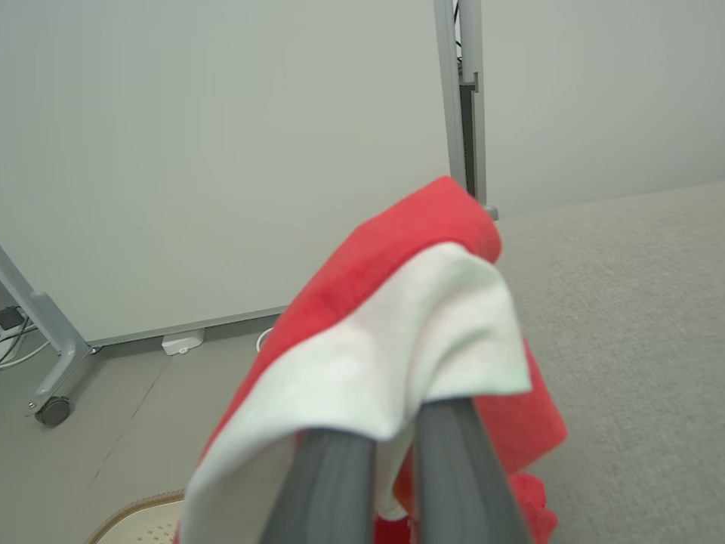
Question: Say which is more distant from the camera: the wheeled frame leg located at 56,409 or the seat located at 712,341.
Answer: wheeled frame leg

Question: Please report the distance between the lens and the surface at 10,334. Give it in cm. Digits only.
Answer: 120.8

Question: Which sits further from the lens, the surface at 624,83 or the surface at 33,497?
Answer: surface at 33,497

